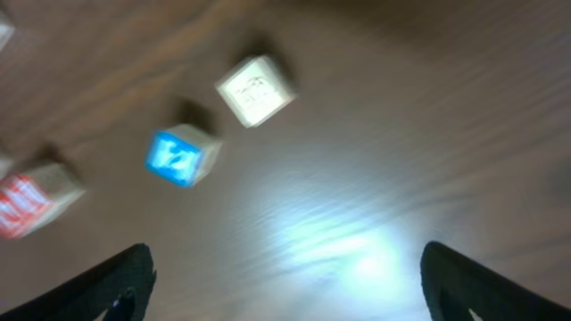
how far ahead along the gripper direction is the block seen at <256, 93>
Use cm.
The along-axis distance from the fingertips to the block seen at <256, 93> works out to 10 centimeters.

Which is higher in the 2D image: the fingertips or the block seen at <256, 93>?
The block seen at <256, 93> is higher in the 2D image.

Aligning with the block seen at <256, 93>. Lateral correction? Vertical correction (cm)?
To point right at the block seen at <256, 93>, I need to shift 2 centimeters left and 4 centimeters up.

